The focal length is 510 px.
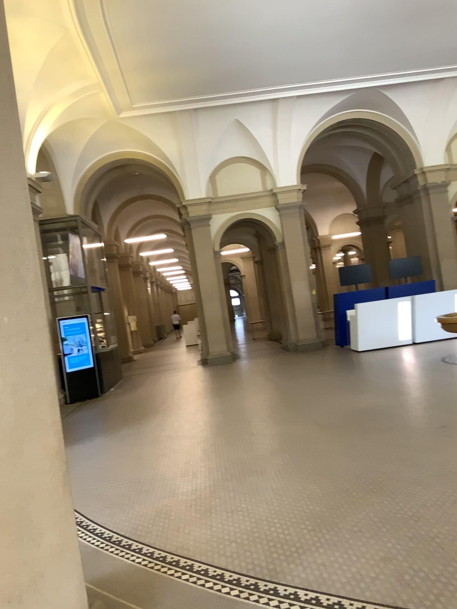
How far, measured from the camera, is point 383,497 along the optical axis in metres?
3.61

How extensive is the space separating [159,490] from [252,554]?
151cm

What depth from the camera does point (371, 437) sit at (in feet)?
16.1

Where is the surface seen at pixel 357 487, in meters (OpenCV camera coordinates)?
(0.96, 1.40, 3.84)

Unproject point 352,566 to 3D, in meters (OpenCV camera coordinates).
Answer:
(0.67, 1.45, 2.79)

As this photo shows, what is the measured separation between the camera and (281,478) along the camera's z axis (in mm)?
4254

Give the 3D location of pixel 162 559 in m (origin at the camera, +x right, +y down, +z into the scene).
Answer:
(-0.42, 1.61, 3.19)

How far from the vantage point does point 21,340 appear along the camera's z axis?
6.66 ft

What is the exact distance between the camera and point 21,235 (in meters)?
2.09

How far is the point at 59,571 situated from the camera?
2.06m

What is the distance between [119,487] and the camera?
15.1ft

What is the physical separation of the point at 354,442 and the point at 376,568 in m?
2.14

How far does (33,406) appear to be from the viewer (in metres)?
2.05

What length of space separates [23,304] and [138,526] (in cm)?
234

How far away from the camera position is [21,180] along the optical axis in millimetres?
2143
